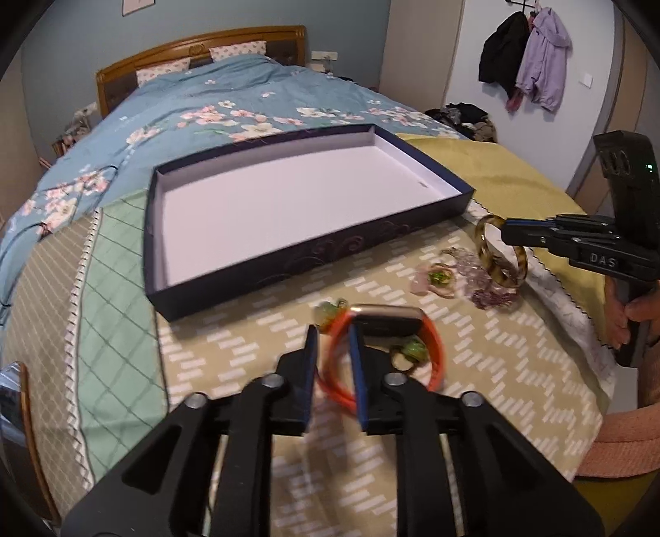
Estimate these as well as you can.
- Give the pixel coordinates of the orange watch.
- (x=388, y=331)
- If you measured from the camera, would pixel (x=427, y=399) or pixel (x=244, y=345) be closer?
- pixel (x=427, y=399)
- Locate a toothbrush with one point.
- I'd need a view that shows the toothbrush, and this one doesn't.
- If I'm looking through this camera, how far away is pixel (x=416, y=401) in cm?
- 6.4 cm
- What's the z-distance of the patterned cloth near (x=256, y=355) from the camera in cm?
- 13.6 cm
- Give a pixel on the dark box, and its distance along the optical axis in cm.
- (x=289, y=264), 16.3 cm
